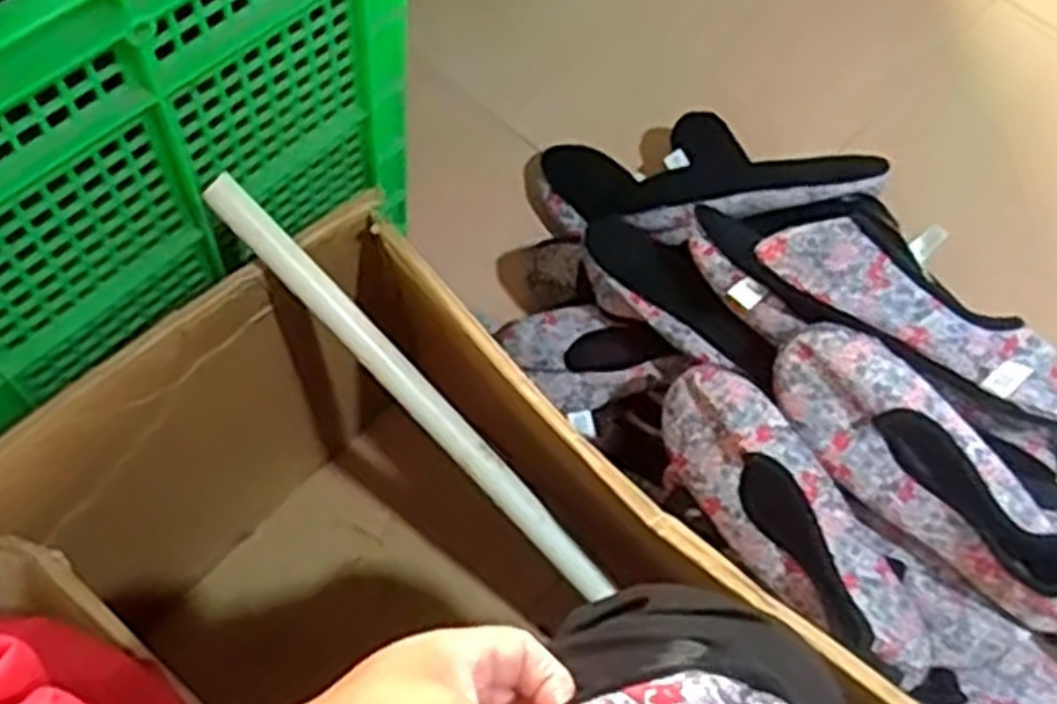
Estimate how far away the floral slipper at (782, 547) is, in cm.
71.3
